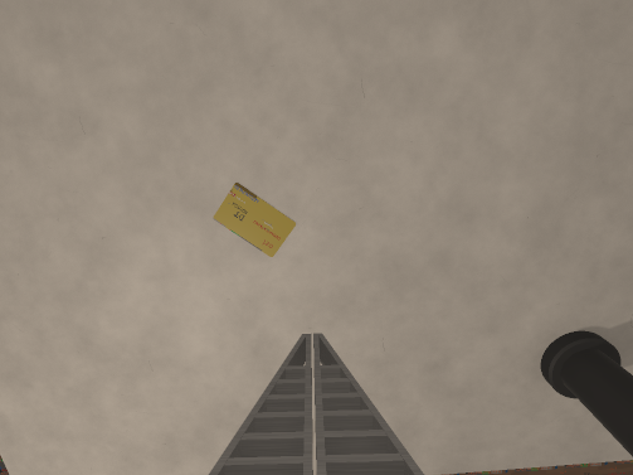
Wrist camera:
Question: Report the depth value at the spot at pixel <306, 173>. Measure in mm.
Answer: 407 millimeters

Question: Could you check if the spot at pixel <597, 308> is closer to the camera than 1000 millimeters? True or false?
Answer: true

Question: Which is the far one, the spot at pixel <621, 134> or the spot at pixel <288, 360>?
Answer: the spot at pixel <621, 134>

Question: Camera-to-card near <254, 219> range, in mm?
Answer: 422 millimeters

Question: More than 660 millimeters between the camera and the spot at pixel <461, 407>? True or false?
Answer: false

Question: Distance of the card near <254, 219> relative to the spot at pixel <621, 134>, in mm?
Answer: 421 millimeters

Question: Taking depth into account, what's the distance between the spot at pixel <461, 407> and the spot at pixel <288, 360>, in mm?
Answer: 464 millimeters

